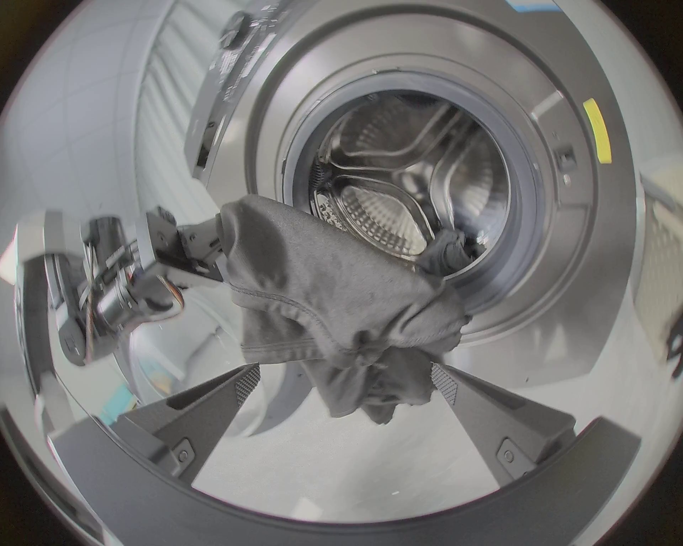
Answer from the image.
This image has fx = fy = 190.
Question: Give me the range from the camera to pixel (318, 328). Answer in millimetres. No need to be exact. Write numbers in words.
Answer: one hundred twenty-seven millimetres

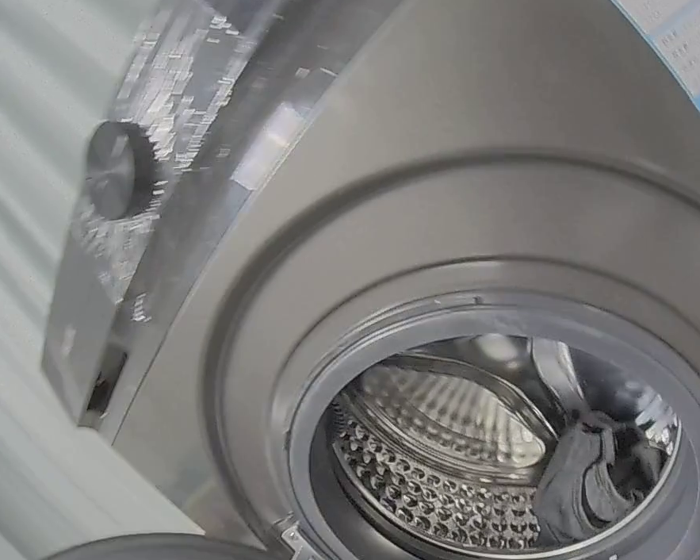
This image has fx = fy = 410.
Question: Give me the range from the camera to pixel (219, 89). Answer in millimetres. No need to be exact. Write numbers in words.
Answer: one hundred ninety-nine millimetres

